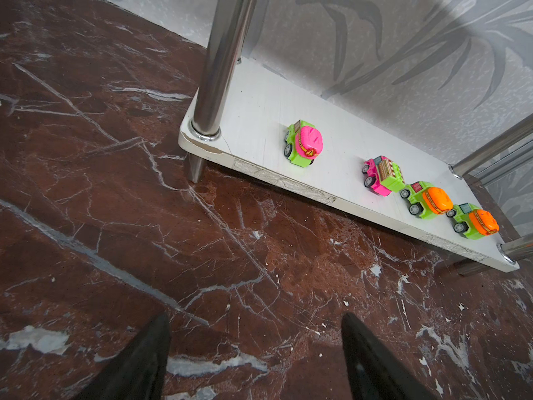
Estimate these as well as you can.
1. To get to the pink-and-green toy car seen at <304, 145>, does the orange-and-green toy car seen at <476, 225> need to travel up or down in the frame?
up
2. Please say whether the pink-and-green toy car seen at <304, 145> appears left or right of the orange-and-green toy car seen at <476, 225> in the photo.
left
